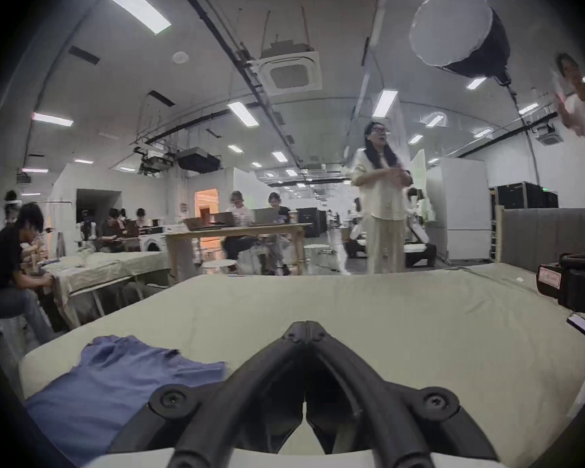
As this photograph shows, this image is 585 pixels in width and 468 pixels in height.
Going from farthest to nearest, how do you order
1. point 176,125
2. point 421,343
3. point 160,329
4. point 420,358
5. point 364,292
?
point 176,125 > point 364,292 > point 160,329 > point 421,343 > point 420,358

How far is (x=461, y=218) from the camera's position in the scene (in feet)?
7.405

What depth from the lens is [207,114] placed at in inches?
177.90

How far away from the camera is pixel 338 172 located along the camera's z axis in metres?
7.940

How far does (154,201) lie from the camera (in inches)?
228.85

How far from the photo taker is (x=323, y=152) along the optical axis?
788.0 cm

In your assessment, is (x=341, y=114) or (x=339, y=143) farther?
(x=339, y=143)

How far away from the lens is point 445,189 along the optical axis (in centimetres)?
232.6

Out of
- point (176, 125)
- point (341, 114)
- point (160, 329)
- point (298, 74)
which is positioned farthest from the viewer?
point (341, 114)

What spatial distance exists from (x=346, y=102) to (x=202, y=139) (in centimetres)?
531.6

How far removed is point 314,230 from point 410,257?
16.604 feet

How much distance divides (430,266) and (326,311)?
2720mm

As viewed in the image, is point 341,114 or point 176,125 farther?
point 341,114

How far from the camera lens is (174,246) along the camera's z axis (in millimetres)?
2082

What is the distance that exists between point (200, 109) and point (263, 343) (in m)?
6.070

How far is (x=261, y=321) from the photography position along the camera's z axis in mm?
514

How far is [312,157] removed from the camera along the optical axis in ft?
26.712

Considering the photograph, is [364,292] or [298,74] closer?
[364,292]

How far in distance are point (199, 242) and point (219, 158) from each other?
218.14 inches

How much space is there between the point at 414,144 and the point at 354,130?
225.0cm

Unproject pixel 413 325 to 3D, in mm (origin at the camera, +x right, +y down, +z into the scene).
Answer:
(320, 242, 396)

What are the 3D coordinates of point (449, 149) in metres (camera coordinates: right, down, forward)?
(5.858, -3.321, 5.097)

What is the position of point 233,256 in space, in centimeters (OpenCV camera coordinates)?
(-80.7, 30.6, 250.3)
